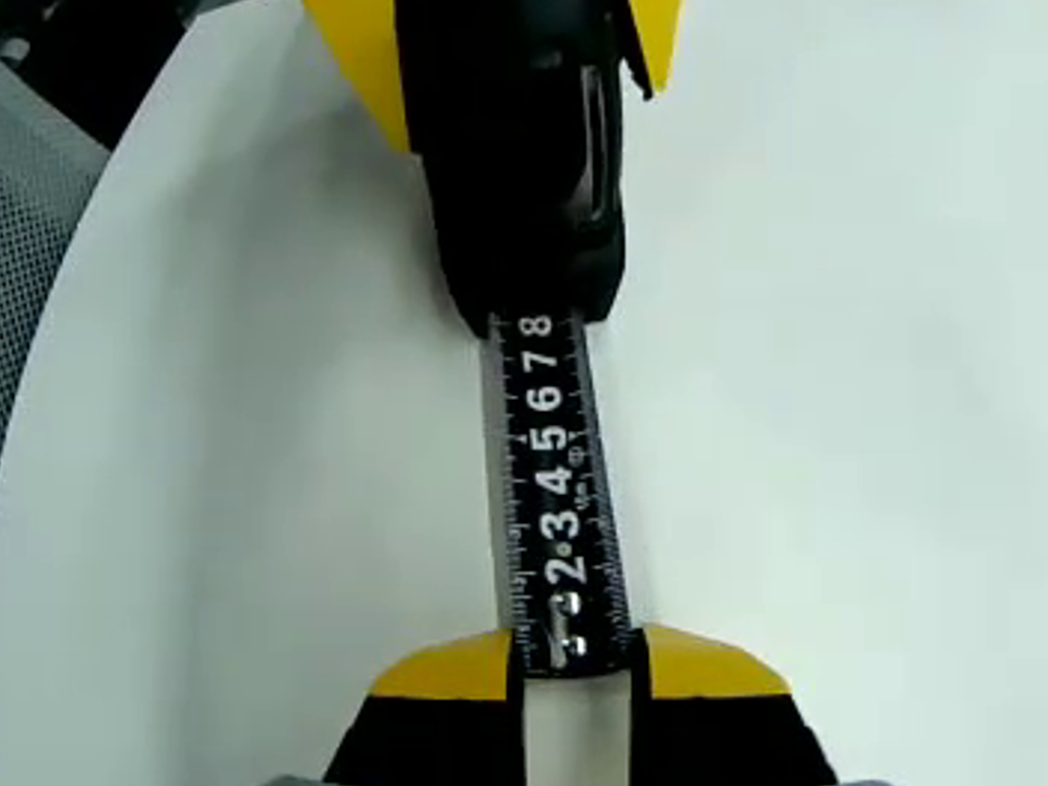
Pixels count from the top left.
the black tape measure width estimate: 22 millimetres
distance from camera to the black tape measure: 140 millimetres
